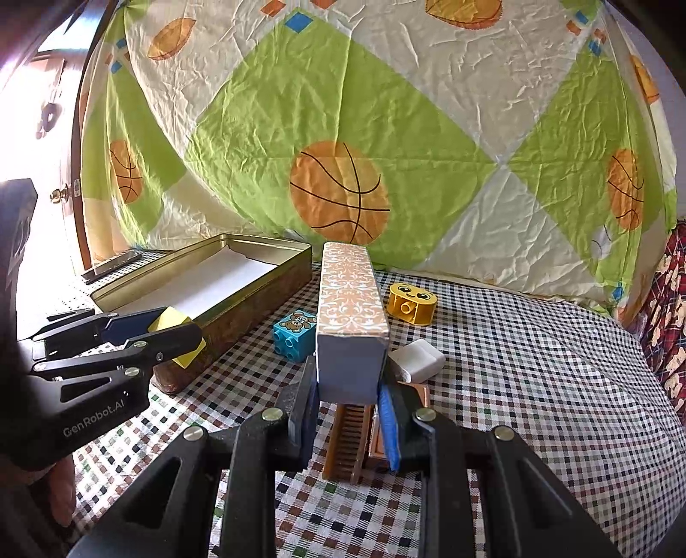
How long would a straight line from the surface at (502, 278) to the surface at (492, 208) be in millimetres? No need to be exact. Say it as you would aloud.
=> One hundred nineteen millimetres
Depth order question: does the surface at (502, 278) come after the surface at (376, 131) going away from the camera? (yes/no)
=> Yes
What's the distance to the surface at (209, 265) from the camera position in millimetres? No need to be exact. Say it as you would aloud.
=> Four hundred millimetres
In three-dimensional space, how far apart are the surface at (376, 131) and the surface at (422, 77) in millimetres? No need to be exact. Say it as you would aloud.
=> One hundred thirteen millimetres
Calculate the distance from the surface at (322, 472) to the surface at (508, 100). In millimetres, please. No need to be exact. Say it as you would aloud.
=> Four hundred eighty-eight millimetres
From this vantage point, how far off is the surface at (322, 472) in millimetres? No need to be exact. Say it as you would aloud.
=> One hundred forty-three millimetres
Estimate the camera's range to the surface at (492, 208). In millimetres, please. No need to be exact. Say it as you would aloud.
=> Three hundred thirty-three millimetres
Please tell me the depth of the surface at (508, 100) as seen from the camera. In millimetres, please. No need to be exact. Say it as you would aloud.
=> Two hundred fifty-two millimetres
